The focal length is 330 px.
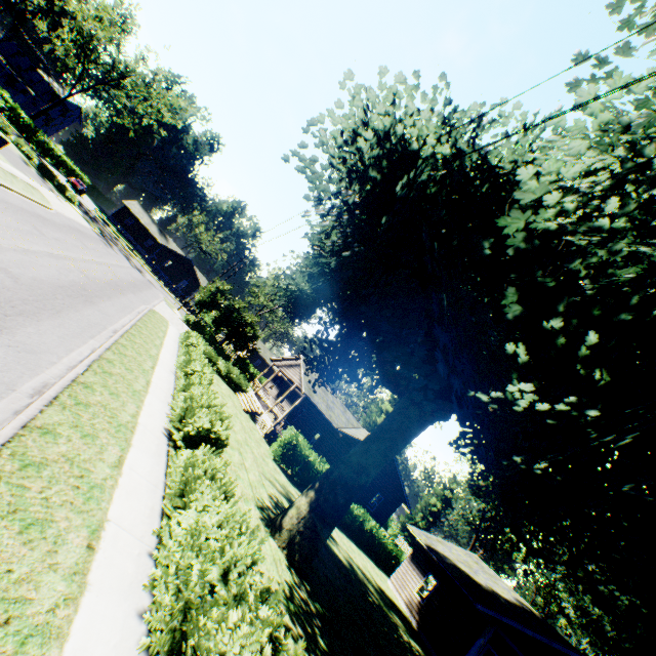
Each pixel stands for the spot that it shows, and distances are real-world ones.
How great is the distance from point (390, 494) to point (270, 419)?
1363 cm

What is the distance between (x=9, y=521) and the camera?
412cm

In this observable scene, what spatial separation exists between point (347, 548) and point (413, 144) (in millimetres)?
21665

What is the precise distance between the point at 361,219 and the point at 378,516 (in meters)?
28.8

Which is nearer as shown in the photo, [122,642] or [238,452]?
[122,642]

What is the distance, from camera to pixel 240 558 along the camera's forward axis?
5395 mm

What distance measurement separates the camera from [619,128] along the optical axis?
5.71 m

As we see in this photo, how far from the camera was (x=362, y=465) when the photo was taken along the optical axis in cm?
1206

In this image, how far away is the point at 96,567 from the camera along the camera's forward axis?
466 cm

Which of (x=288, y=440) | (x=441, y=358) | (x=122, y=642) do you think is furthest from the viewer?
(x=288, y=440)

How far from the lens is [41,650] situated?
3.39 meters

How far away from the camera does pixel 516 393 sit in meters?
6.17

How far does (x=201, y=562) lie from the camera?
15.7 ft

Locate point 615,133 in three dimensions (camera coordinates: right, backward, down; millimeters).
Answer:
(5427, -6191, -3666)

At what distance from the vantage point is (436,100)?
10555 mm

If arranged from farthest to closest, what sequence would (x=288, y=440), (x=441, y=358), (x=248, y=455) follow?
1. (x=288, y=440)
2. (x=248, y=455)
3. (x=441, y=358)

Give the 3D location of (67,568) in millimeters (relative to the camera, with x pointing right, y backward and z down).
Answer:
(-3402, -4277, 3134)

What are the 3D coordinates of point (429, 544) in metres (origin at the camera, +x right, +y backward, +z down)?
(6.79, -21.83, 14.43)

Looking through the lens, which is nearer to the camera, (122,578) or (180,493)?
(122,578)

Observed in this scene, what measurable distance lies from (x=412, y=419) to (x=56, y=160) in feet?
221

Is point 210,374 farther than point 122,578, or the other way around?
point 210,374

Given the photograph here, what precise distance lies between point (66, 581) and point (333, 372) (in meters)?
12.2

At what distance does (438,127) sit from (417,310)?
16.6ft
